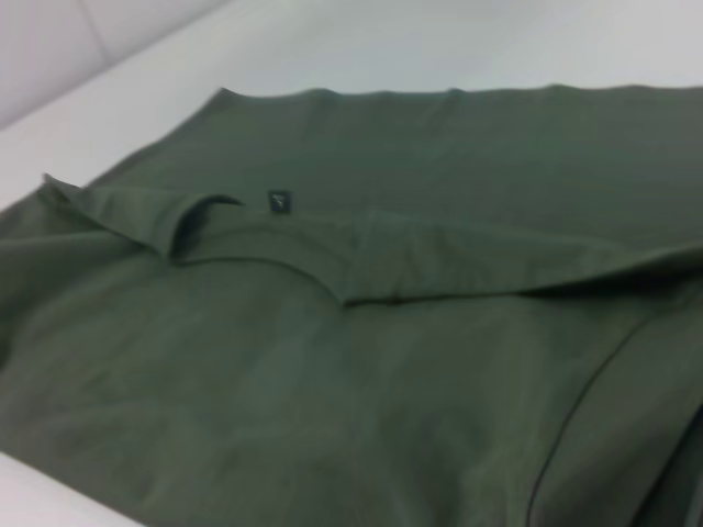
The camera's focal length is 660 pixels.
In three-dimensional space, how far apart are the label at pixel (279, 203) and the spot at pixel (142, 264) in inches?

4.1 in

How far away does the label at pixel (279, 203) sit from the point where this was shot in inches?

18.9 in

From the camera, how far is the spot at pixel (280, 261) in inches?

16.2 in

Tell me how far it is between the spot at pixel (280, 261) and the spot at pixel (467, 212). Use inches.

4.7 in

